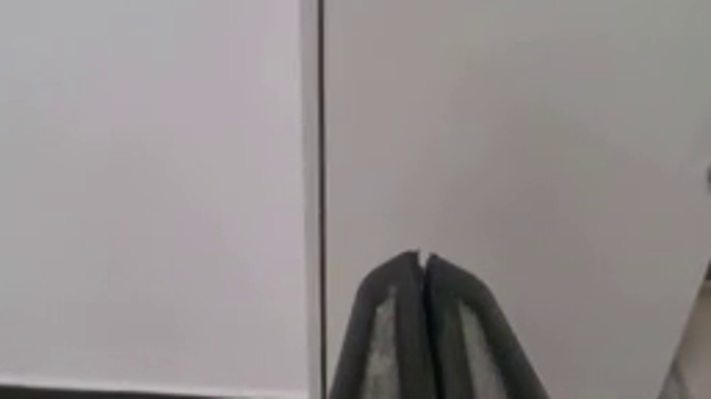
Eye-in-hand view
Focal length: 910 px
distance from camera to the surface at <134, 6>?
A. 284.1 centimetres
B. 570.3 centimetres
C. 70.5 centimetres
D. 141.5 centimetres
C
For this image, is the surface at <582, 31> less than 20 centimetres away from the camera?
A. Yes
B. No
B
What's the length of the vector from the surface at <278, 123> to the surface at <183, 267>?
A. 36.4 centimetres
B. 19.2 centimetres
B
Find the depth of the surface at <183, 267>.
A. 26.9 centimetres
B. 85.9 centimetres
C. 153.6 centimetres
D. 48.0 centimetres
B
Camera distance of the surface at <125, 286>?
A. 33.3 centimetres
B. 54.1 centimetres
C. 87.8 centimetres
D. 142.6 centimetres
C
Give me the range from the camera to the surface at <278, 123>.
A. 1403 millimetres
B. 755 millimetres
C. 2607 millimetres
B
